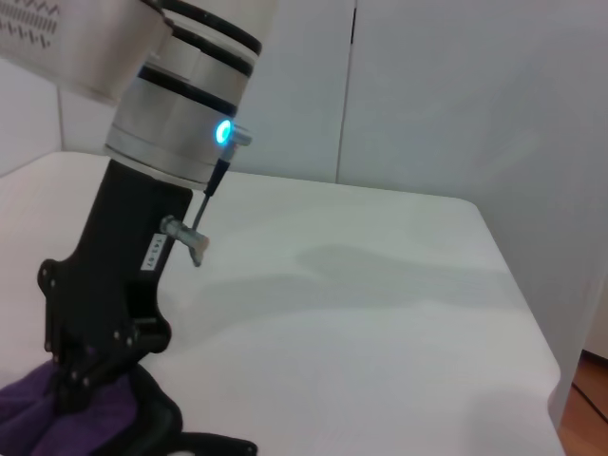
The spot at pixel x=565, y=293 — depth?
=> 0.853 m
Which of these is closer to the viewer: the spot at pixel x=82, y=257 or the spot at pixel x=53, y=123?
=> The spot at pixel x=82, y=257
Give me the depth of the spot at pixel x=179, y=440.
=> 0.318 m
